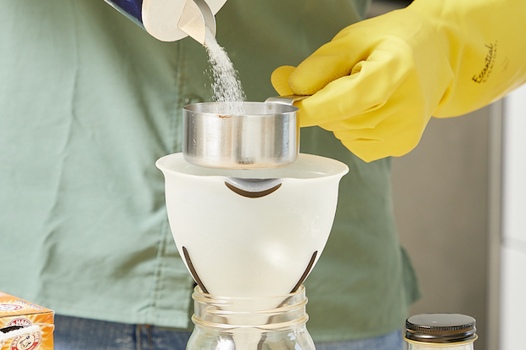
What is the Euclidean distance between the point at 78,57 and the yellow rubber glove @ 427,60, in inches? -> 10in.
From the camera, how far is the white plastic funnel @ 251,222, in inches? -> 41in.
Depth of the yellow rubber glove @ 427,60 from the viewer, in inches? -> 45in.
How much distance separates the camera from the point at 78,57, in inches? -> 50in.
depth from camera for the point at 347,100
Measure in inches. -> 44in.
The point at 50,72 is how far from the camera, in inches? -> 50in.
